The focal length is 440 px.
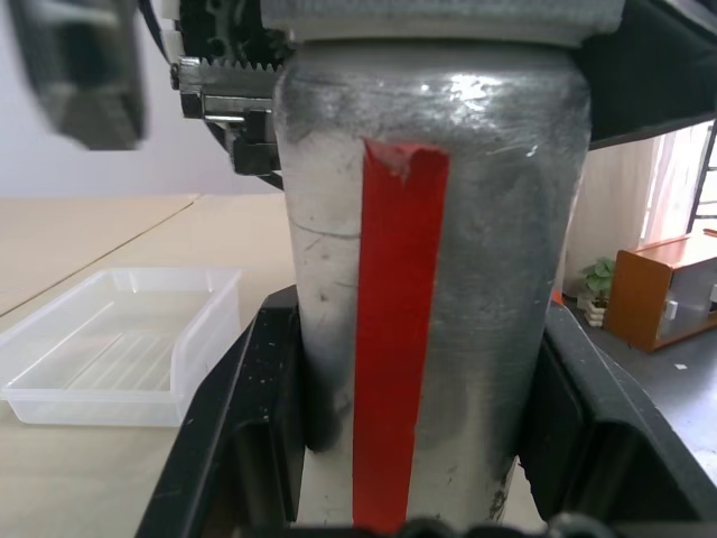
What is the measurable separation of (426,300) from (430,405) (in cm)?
1.8

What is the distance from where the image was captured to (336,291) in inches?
2.46

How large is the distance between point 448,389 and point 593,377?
0.02m

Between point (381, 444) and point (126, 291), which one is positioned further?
point (126, 291)

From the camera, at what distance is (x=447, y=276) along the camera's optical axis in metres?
0.06

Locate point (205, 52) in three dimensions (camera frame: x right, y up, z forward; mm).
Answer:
(-34, 49, 97)

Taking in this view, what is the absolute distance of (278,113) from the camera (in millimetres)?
62

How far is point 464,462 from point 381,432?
0.051 feet

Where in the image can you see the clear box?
(124, 342)

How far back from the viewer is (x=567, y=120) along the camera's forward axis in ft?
0.18

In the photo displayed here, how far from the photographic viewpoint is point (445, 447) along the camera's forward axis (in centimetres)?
7.0

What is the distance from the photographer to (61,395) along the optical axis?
20.9cm

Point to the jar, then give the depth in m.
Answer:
(431,281), 0.058 m

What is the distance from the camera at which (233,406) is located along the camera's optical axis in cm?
6.1

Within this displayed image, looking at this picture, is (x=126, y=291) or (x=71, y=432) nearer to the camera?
(x=71, y=432)

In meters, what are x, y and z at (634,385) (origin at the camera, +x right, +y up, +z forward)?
(0.040, -0.016, 0.063)

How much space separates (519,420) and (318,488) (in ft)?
0.13

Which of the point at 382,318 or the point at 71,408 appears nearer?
the point at 382,318

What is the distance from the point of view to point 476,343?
6.1 centimetres
